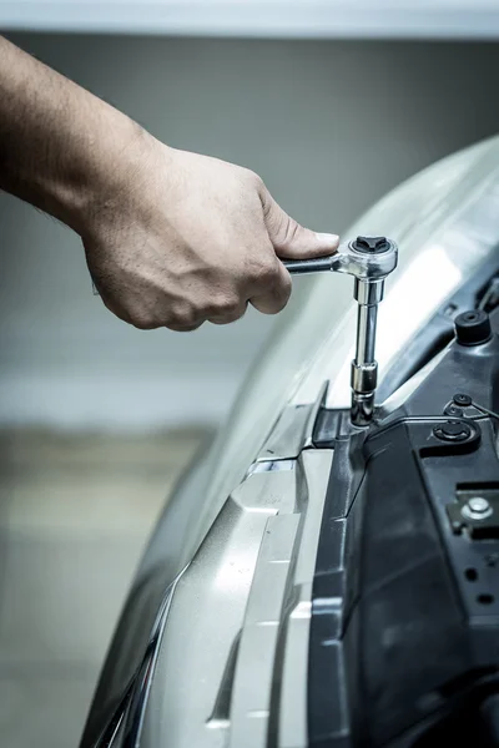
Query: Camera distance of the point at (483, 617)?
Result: 579 mm
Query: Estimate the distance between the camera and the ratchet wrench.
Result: 703 mm
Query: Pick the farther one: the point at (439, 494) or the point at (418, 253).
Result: The point at (418, 253)
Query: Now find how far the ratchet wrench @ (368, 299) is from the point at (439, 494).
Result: 112 mm
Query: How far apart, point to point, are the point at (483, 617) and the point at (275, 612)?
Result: 103 mm
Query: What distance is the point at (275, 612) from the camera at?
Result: 636 mm
